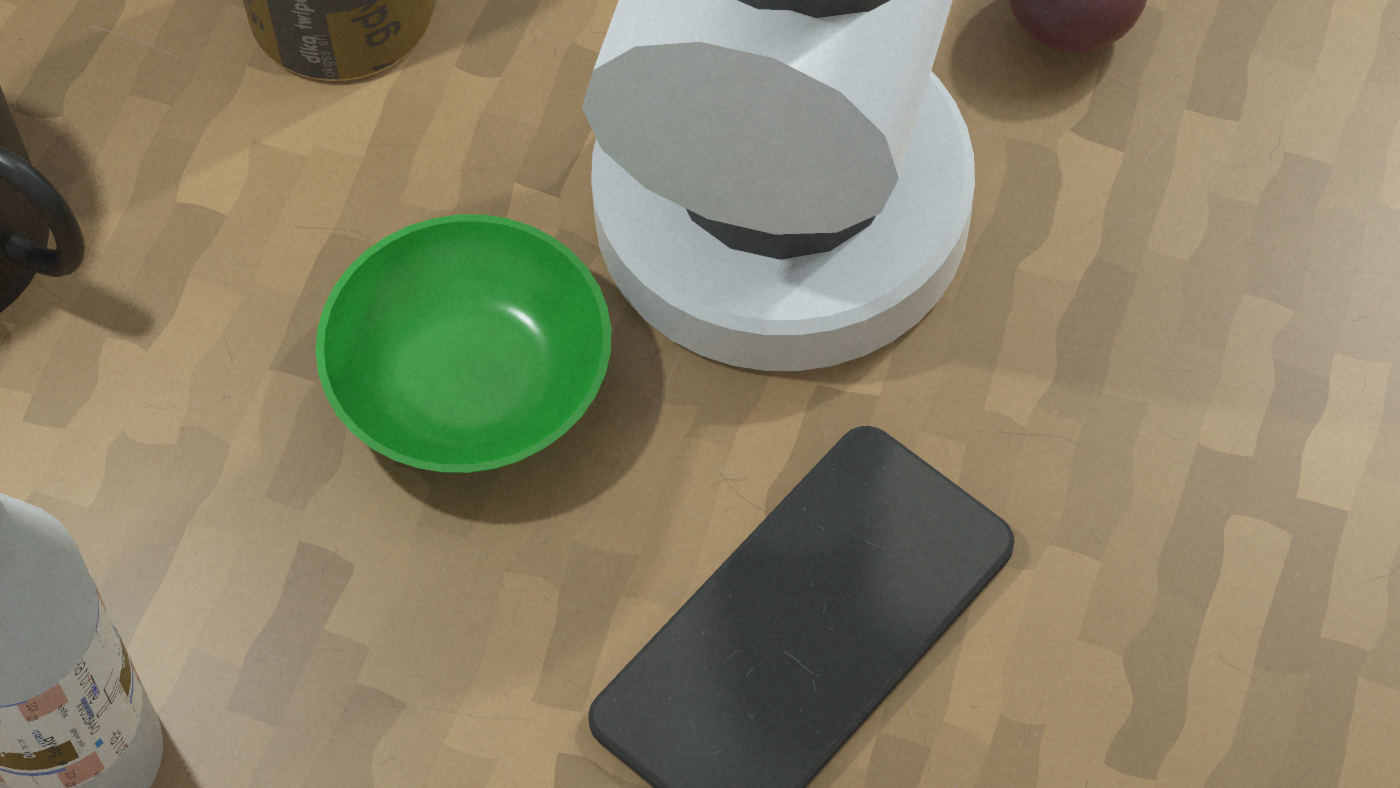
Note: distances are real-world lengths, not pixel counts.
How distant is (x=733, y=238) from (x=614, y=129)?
0.303ft

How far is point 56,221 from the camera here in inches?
40.83

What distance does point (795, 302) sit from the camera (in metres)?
1.063

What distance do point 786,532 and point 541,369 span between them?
0.371ft

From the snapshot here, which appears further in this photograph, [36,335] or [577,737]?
[36,335]

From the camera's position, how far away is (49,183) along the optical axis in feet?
3.381

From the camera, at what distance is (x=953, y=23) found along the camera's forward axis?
116.2 cm

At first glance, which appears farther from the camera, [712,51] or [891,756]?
[891,756]

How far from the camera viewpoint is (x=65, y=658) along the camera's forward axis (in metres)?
0.904

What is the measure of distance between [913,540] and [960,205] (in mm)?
128

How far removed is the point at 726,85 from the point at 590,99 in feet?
0.178

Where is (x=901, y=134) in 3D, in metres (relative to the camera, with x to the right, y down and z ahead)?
(0.066, -0.085, 0.965)

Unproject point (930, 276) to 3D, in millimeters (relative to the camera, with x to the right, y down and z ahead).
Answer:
(84, -43, 1072)

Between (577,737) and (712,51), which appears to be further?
(577,737)

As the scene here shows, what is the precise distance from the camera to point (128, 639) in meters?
1.043

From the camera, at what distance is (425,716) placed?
3.370 feet

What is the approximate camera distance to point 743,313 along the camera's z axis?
3.481 ft

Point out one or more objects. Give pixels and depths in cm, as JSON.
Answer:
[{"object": "bowl", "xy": [463, 343], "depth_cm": 109.3}]
